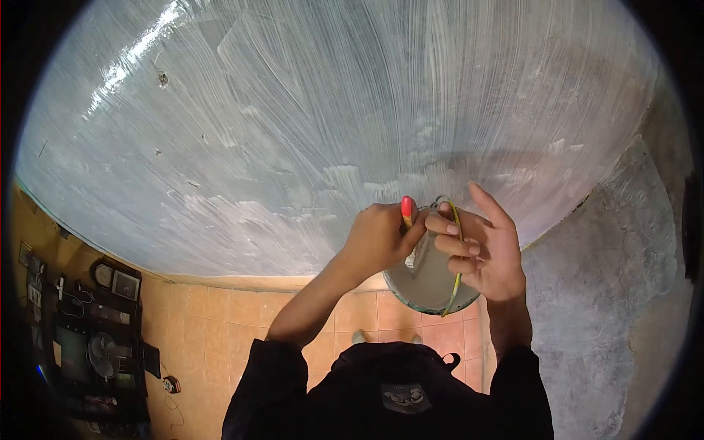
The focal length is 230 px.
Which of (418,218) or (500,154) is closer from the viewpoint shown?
(418,218)

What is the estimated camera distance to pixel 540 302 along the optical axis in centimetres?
71.0

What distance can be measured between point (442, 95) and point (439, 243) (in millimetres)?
207

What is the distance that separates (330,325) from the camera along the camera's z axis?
4.771 feet

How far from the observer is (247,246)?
0.758 metres

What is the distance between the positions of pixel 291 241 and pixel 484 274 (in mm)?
626

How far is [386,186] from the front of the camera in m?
0.473

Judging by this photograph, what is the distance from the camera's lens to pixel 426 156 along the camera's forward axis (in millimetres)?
384

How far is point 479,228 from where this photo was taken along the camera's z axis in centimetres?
22.9

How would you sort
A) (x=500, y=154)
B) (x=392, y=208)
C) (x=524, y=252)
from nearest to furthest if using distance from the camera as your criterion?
(x=392, y=208)
(x=500, y=154)
(x=524, y=252)

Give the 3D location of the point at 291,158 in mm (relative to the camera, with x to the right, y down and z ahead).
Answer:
(-117, -124, 385)

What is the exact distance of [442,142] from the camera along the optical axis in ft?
1.140

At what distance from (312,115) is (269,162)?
0.455ft

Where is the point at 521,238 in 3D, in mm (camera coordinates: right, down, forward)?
(693, 48, 760)

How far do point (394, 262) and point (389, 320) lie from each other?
4.259ft

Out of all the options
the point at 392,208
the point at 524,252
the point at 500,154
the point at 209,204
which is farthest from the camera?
the point at 524,252

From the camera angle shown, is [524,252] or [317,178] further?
[524,252]

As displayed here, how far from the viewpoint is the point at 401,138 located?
13.57 inches

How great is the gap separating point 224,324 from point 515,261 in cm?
192.2

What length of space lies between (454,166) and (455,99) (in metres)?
0.162

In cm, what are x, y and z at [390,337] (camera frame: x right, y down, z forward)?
(23.0, 73.3, 137.0)

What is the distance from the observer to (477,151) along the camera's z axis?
36.1 centimetres

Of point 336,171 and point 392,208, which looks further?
point 336,171
